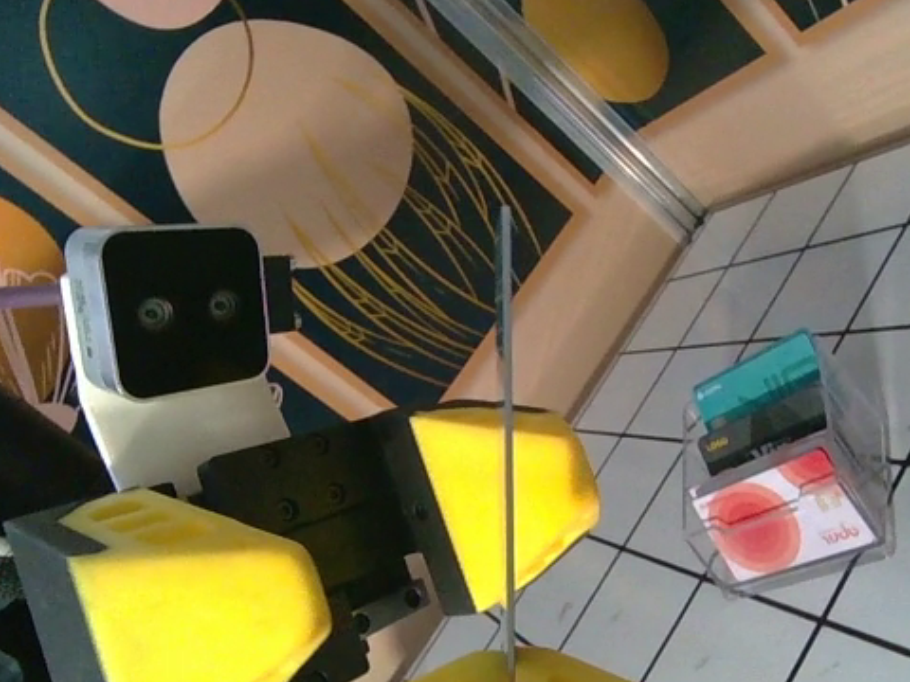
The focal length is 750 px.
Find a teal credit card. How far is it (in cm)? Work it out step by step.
Position in the image: (783, 368)
Edge pixels: (698, 412), (816, 350)
Apparent size = √((816 - 698)² + (412 - 350)²) = 133 px
Real size ≈ 8.3 cm
Depth = focal length · real size / apparent size = 750 · 8.3 / 133 = 46.8 cm
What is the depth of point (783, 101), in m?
0.693
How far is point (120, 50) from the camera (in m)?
0.699
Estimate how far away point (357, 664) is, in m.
0.199
